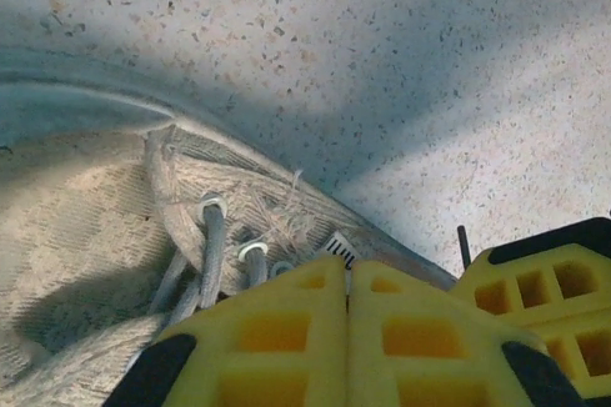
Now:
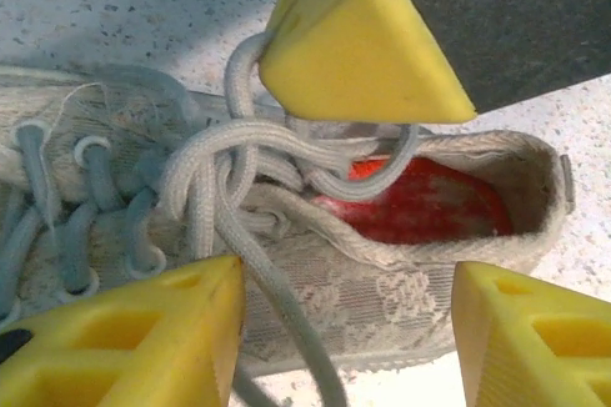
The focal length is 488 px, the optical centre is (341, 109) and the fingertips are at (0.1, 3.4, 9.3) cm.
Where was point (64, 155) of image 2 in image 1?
[231, 246]
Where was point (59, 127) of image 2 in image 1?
[234, 213]
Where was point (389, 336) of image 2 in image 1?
out of view
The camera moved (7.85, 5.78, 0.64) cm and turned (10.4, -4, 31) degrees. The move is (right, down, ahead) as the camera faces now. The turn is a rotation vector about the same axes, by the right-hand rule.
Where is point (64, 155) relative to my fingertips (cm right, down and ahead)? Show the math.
Same point in image 1: (231, 246)
Lens distortion: small
Without the rotation = (231, 246) rotated by (-10.4, 4, -31) degrees = (374, 374)
Shift in x = 374 - 64 = 310 px
Pixels from centre = 374 - 341 = 33 px
Depth = (focal length * move right - pixels from centre * move ahead) / shift = (488 * 7.85 - 33 * 0.64) / 310 = (3830.8 - 21.12) / 310 = 3809.68 / 310 = 12.3 cm
Right of the camera = (x - centre x) * depth / focal length = (64 - 341) * 12.3 / 488 = -7.0 cm
Down from the camera = (y - centre y) * depth / focal length = (155 - 109) * 12.3 / 488 = 1.2 cm
From the fingertips = (right, down, depth) - fingertips = (-7.0, 1.2, 12.3) - (0.1, 3.4, 9.3) = (-7.1, -2.2, 3.0) cm
Between the fingers? no
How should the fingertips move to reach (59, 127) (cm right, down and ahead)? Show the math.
Same point in image 1: (234, 213)
Lens distortion: small
Without the rotation = (234, 213) rotated by (-10.4, 4, -31) degrees = (359, 339)
Shift in x = 359 - 59 = 300 px
Pixels from centre = 359 - 341 = 18 px
Depth = (focal length * move right - pixels from centre * move ahead) / shift = (488 * 7.85 - 18 * 0.64) / 300 = (3830.8 - 11.52) / 300 = 3819.28 / 300 = 12.7 cm
Right of the camera = (x - centre x) * depth / focal length = (59 - 341) * 12.7 / 488 = -7.3 cm
Down from the camera = (y - centre y) * depth / focal length = (127 - 109) * 12.7 / 488 = 0.5 cm
From the fingertips = (right, down, depth) - fingertips = (-7.3, 0.5, 12.7) - (0.1, 3.4, 9.3) = (-7.4, -2.9, 3.4) cm
Between the fingers? no
